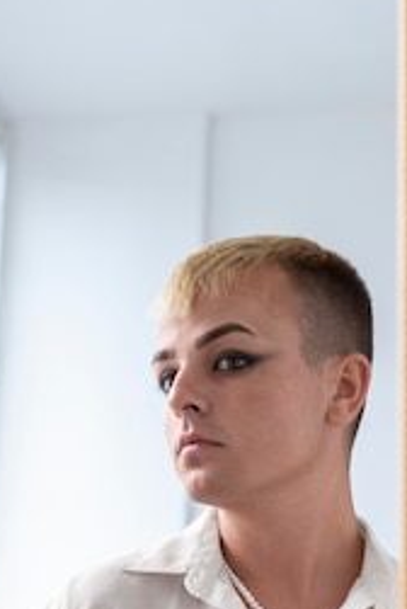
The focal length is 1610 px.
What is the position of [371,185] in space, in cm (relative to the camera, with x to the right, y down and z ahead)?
(13, -9, 121)

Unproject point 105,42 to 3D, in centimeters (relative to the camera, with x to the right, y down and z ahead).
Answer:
(-8, -21, 130)

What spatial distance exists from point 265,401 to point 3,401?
213 mm

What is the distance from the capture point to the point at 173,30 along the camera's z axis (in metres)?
1.29

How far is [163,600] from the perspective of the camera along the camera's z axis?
47.3 inches

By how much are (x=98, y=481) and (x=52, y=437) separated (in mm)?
52

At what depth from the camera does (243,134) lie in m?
1.24

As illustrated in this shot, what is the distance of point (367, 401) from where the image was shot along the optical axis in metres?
1.17

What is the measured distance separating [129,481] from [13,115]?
315mm

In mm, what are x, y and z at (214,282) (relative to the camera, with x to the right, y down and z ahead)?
(8, -16, 1229)

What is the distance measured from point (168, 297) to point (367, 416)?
0.18 m

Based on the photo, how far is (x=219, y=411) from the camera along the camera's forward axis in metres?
1.21

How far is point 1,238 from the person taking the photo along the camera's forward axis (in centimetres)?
129

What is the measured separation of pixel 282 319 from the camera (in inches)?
48.1

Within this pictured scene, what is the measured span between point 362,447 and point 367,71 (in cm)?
29

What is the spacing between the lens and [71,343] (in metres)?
1.25

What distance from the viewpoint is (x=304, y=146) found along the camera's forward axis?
1.23 m

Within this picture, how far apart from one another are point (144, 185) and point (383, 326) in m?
0.22
